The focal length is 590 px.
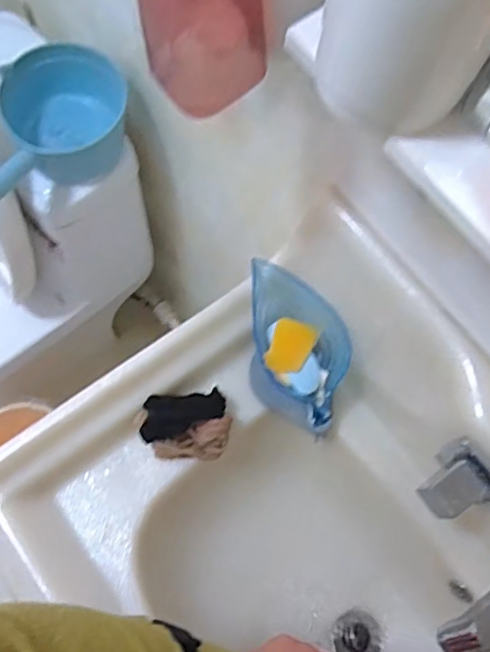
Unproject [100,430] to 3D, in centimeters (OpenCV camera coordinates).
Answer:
(-15.2, 11.1, 60.3)

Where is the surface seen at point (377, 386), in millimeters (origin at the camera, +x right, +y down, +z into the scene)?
(136, 65, 625)

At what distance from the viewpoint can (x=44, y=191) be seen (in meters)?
0.884

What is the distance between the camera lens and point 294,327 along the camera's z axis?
60.6 cm

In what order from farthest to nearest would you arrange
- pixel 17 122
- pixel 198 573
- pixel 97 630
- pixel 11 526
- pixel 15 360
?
pixel 15 360
pixel 17 122
pixel 198 573
pixel 11 526
pixel 97 630

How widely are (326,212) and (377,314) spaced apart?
0.110m

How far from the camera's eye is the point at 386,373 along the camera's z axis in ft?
2.012

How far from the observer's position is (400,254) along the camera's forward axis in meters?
0.557

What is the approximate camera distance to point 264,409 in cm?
64.9

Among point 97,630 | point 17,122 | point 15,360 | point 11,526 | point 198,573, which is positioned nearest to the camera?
point 97,630

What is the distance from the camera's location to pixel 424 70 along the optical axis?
32.2 centimetres

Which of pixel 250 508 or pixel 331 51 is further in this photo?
pixel 250 508

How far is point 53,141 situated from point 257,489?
23.59 inches

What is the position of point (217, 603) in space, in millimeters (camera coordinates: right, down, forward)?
(-32, 325, 657)

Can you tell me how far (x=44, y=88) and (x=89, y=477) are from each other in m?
0.573

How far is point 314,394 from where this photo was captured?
607 millimetres

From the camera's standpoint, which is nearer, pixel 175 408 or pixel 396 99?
pixel 396 99

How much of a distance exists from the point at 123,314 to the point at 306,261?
87.2 cm

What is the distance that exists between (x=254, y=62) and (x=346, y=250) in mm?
221

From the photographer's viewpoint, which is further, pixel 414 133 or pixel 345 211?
pixel 345 211

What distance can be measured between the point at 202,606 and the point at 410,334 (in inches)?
15.10

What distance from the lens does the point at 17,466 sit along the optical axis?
1.856 ft

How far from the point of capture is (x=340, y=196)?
0.580 m
